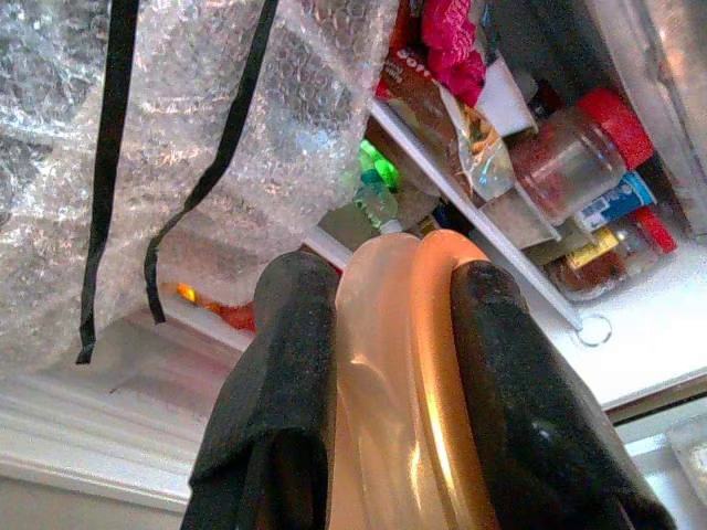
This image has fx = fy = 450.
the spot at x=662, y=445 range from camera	52.3 centimeters.
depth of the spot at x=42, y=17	21.3 centimeters.
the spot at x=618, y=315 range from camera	62.9 centimeters.
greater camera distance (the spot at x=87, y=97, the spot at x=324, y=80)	The spot at x=324, y=80.
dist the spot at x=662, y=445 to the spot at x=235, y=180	56.3 centimeters.
